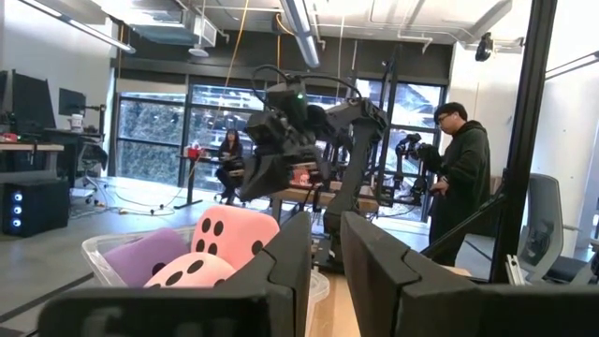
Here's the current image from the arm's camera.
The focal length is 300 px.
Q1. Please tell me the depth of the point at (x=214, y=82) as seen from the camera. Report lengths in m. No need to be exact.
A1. It's about 4.97 meters away.

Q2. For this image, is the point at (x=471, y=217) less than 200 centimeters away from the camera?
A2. yes

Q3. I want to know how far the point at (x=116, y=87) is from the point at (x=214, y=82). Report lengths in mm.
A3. roughly 1773 millimeters

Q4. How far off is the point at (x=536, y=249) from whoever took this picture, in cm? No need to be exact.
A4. Approximately 189 centimeters.

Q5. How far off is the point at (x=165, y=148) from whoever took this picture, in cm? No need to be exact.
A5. 512 centimeters or so.

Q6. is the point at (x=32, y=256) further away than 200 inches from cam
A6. no

